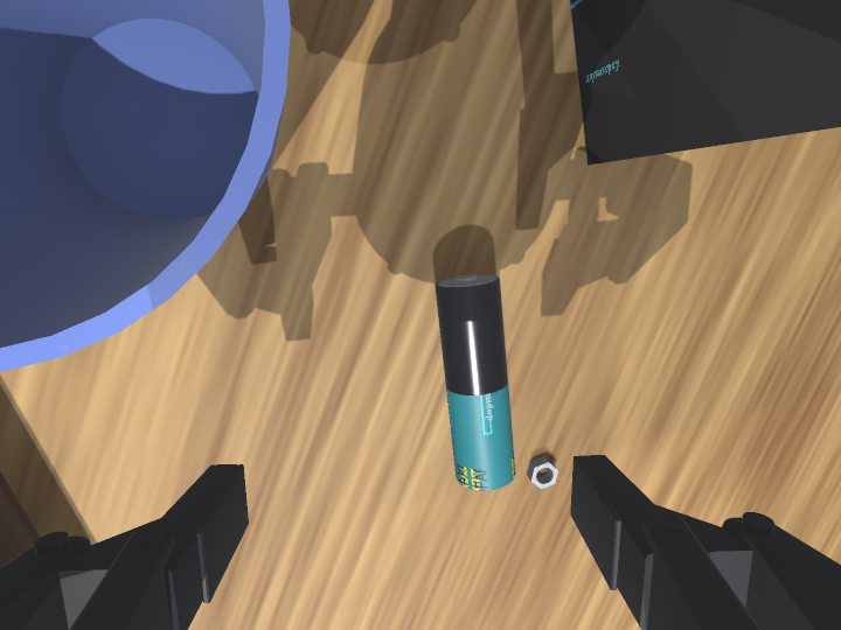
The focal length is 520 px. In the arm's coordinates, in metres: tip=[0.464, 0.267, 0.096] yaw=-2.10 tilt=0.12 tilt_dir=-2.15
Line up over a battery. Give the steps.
Battery: pixel (477, 380)
Going straight down, the gripper lands at: (384, 387)
Error right in the image ≈ 0.028 m
Error up in the image ≈ 0.008 m
Image right, in the arm's axes = (cos(yaw), sin(yaw)) = (cos(-2.10), sin(-2.10)) = (-0.505, -0.863)
Image up, in the arm's axes = (-sin(yaw), cos(yaw)) = (0.863, -0.505)
Move = error right × image right + error up × image up = 0.028 × (-0.505, -0.863) + 0.008 × (0.863, -0.505) = (-0.007, -0.028) m
Goal = tip + move = (0.464, 0.267) + (-0.007, -0.028) = (0.457, 0.239) m
Distance to move = √((-0.007)² + (-0.028)²) = 0.029 m
Lined up before moving (within 0.02 m)? 0.029 ≥ 0.02, so no
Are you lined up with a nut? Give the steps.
Nut: pixel (547, 477)
Going straight down, the gripper lands at: (384, 387)
Error right in the image ≈ 0.060 m
Error up in the image ≈ -0.039 m
Image right, in the arm's axes = (cos(yaw), sin(yaw)) = (cos(-2.10), sin(-2.10)) = (-0.505, -0.863)
Image up, in the arm's axes = (-sin(yaw), cos(yaw)) = (0.863, -0.505)
Move = error right × image right + error up × image up = 0.060 × (-0.505, -0.863) + (-0.039) × (0.863, -0.505) = (-0.064, -0.032) m
Goal = tip + move = (0.464, 0.267) + (-0.064, -0.032) = (0.400, 0.235) m
Distance to move = √((-0.064)² + (-0.032)²) = 0.072 m
Lined up (within 0.02 m)? 0.072 ≥ 0.02, so no
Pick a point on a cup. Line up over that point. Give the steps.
Cup: pixel (125, 155)
Going straight down, the gripper lands at: (384, 387)
Error right in the image ≈ -0.075 m
Error up in the image ≈ 0.078 m
Image right, in the arm's axes = (cos(yaw), sin(yaw)) = (cos(-2.10), sin(-2.10)) = (-0.505, -0.863)
Image up, in the arm's axes = (-sin(yaw), cos(yaw)) = (0.863, -0.505)
Move = error right × image right + error up × image up = -0.075 × (-0.505, -0.863) + 0.078 × (0.863, -0.505) = (0.105, 0.025) m
Goal = tip + move = (0.464, 0.267) + (0.105, 0.025) = (0.569, 0.292) m
Distance to move = √(0.105² + 0.025²) = 0.108 m
Lined up before moving (within 0.02 m)? 0.108 ≥ 0.02, so no
